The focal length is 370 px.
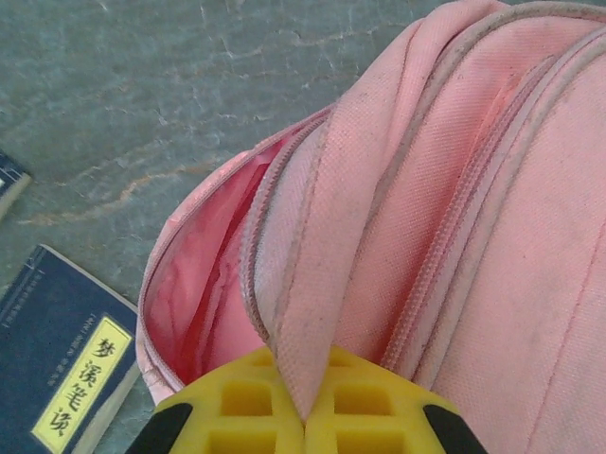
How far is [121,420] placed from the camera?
26.1cm

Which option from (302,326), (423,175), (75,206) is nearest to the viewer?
(302,326)

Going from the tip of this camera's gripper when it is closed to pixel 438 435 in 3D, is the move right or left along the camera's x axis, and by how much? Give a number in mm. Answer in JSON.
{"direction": "right", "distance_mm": 20}

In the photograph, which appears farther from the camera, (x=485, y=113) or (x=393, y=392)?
(x=485, y=113)

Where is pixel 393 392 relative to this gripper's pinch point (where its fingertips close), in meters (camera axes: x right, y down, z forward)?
(0.016, -0.004, -0.025)

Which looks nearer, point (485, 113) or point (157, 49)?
point (485, 113)

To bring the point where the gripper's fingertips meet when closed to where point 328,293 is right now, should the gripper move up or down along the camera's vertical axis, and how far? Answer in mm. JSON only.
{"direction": "up", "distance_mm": 22}

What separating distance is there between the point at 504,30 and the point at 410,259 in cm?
7.9

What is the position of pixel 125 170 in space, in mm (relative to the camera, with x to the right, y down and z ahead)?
(-150, -44, 304)

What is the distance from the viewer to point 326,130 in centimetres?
8.0

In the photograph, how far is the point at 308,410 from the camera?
6.2 cm

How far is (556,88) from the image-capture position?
0.351ft

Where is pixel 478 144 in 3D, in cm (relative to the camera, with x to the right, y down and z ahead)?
(4.9, -2.3, 10.6)

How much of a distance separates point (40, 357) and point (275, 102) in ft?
0.86

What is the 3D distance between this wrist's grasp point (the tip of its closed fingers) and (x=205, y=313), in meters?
0.12

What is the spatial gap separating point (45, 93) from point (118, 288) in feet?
0.66

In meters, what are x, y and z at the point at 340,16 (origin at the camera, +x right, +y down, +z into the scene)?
(0.028, -0.173, 0.307)

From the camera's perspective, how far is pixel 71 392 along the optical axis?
0.26m

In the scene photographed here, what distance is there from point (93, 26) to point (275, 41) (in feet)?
0.58

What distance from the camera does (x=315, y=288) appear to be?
0.225 feet

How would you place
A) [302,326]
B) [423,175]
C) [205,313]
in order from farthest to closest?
[205,313] → [423,175] → [302,326]

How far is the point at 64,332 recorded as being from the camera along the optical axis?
27.1 centimetres

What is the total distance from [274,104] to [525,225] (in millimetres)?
237

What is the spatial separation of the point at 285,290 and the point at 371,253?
33 millimetres

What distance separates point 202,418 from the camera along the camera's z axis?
0.06 meters

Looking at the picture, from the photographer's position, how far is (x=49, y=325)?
0.27 m
